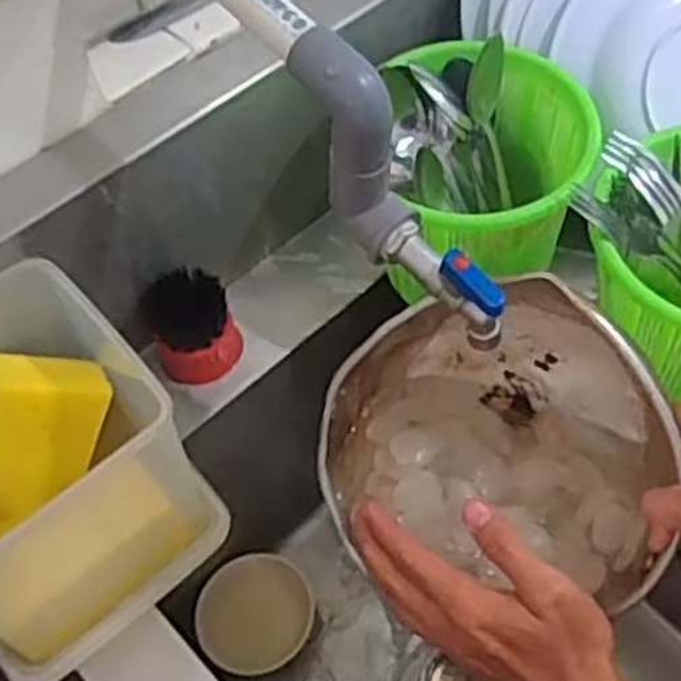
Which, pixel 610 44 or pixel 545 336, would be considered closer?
pixel 545 336

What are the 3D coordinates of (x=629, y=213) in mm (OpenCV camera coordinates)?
(179, -78, 545)

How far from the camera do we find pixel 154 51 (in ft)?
1.88

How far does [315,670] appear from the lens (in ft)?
2.61

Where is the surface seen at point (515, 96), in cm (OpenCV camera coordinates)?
(12.0, -16.6, 60.2)

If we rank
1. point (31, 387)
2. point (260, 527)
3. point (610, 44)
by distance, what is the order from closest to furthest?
point (31, 387) < point (610, 44) < point (260, 527)

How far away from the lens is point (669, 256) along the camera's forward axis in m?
0.55

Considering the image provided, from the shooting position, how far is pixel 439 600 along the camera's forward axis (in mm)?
478

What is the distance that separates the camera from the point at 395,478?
0.55 metres

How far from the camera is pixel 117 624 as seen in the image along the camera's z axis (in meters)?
0.55

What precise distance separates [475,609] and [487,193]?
27.5 cm

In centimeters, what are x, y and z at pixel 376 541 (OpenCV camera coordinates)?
(2.1, 10.9, 51.0)

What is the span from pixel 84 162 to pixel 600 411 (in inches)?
13.35

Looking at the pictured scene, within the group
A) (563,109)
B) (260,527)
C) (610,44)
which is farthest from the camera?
(260,527)

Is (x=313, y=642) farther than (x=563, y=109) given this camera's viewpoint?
Yes

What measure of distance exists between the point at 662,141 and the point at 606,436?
18.5cm

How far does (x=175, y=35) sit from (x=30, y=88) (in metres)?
0.11

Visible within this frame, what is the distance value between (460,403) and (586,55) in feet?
0.94

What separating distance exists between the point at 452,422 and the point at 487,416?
2.2 cm

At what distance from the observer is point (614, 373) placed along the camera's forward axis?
1.688ft

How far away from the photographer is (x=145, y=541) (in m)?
0.53

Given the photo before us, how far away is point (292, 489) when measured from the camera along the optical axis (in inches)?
30.46

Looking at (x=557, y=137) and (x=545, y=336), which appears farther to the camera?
(x=557, y=137)
